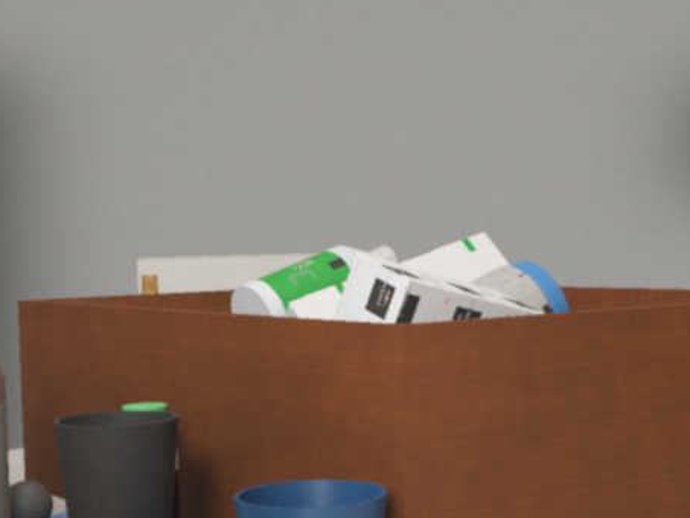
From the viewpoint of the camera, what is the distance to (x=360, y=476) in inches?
30.96

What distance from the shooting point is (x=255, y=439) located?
0.889m

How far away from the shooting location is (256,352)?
0.884 m

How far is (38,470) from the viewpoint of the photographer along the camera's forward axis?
1221mm

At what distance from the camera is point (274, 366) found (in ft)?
2.837

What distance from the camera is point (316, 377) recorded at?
824 mm

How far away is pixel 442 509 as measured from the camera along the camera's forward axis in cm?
76.4

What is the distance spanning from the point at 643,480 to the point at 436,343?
0.192m

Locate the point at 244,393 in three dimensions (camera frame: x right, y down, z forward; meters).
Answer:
(-0.067, 0.090, 0.899)

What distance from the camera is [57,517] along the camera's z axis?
1.098 meters

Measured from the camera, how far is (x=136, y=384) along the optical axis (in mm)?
1041

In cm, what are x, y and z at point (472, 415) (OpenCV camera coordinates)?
(7.4, 9.0, 77.6)

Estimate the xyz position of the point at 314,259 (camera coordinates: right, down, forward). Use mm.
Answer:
(-28, 1, 1255)

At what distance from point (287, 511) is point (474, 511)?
0.417 ft
